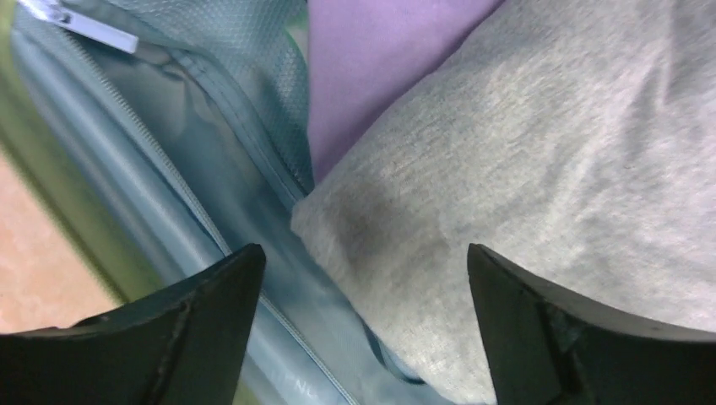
- Which is further into the scene, the point at (100, 246) or the point at (483, 240)?
Options: the point at (483, 240) | the point at (100, 246)
- the point at (483, 240)
- Guess how far the point at (484, 206) is from the lens.
Options: 17.5 cm | 82.1 cm | 29.3 cm | 49.1 cm
- 17.5 cm
- Say the depth of the point at (456, 67).
Options: 26.2 cm | 16.0 cm
- 16.0 cm
